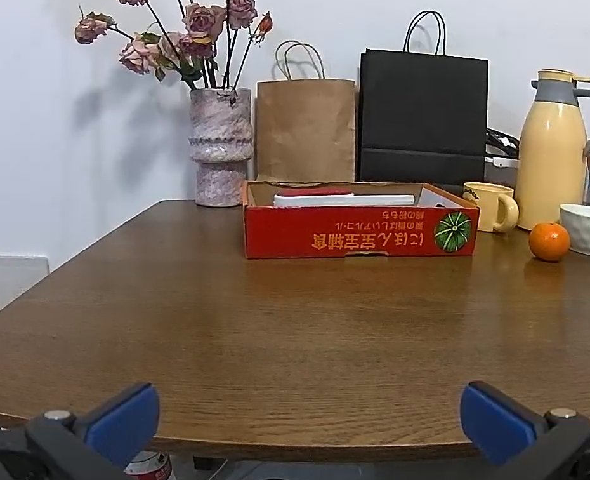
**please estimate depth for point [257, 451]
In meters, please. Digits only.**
0.269

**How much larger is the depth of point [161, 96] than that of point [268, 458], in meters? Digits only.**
0.737

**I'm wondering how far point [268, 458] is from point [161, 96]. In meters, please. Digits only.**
0.913

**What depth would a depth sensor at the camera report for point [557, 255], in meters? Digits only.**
0.617

